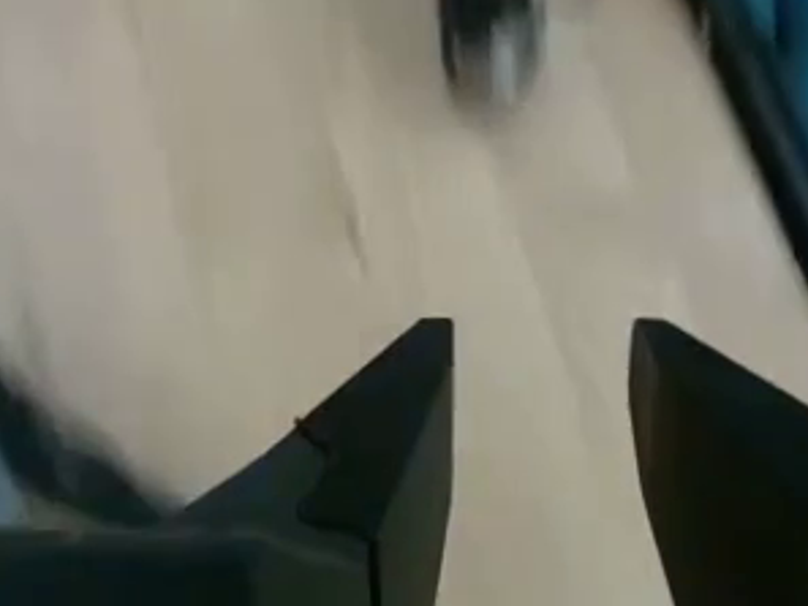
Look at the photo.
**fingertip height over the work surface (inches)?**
The tips are 5.5 inches up.

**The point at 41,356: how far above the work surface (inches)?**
It's 0.0 inches up.

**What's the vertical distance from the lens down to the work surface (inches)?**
The camera is at 9.5 inches.

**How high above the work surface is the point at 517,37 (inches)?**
It's 1.1 inches up.

